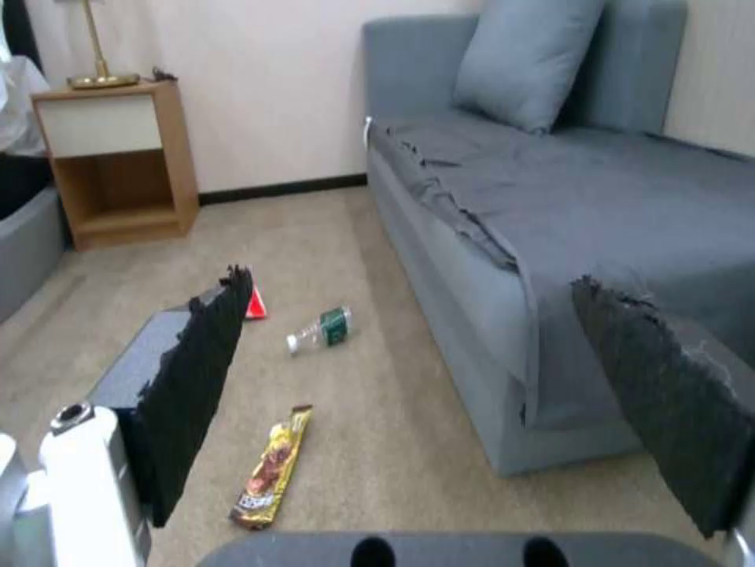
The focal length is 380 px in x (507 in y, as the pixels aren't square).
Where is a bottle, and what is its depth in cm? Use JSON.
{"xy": [318, 328], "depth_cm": 102.2}
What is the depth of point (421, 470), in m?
0.70
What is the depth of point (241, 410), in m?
0.82
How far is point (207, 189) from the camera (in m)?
1.81
